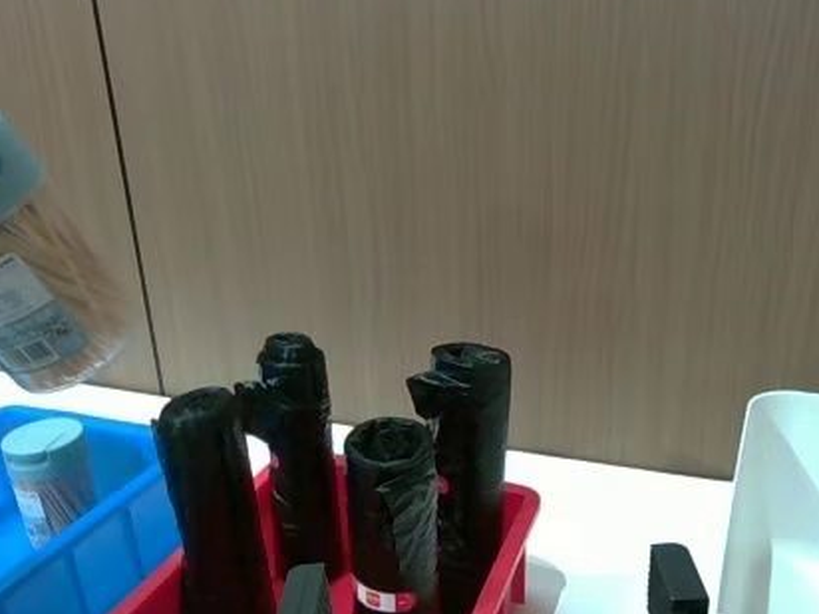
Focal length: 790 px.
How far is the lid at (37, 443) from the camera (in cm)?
49.1
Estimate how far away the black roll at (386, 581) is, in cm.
36.2
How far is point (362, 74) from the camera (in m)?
0.593
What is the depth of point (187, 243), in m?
0.698
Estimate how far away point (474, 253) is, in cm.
61.7
